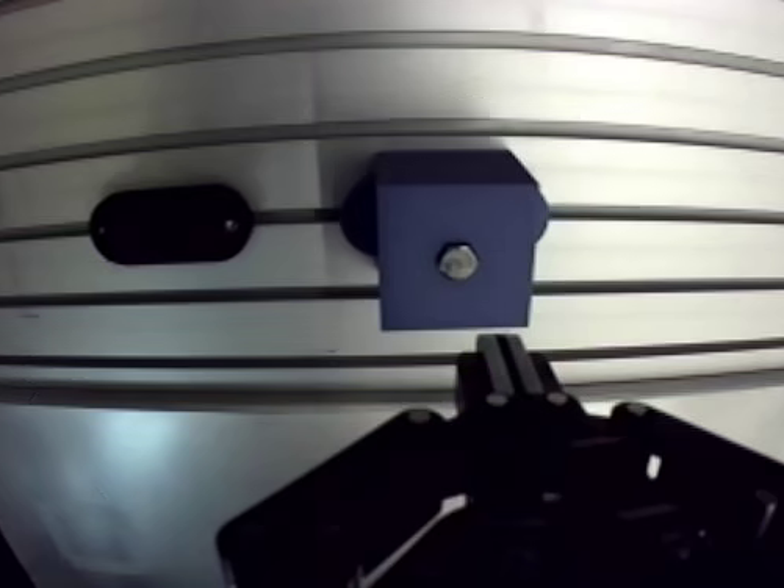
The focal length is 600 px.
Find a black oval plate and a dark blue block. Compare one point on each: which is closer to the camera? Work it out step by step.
Black oval plate: pixel (182, 222), depth ~ 33.1 cm
Dark blue block: pixel (456, 196), depth ~ 26.7 cm
Depths: 26.7 < 33.1
Answer: dark blue block
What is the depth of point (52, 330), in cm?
37.7
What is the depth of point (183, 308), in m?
0.370
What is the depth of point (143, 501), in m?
0.436
